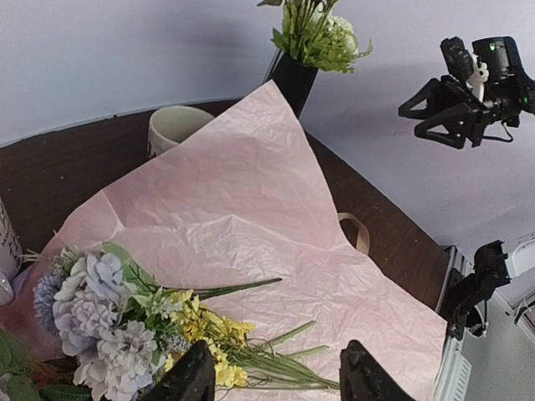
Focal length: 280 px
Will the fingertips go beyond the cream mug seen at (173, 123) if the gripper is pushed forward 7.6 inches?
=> no
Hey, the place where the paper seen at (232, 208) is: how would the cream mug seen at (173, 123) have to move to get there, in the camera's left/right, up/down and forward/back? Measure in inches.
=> 3.0 inches to the right, 4.4 inches down, 1.5 inches forward
